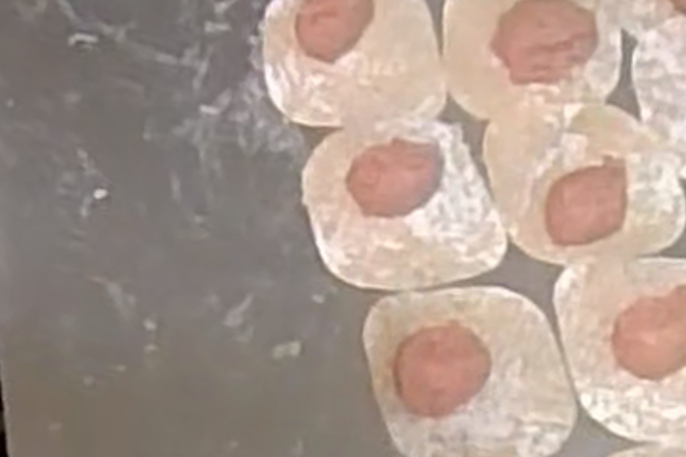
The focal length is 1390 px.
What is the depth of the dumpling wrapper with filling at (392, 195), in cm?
57.8
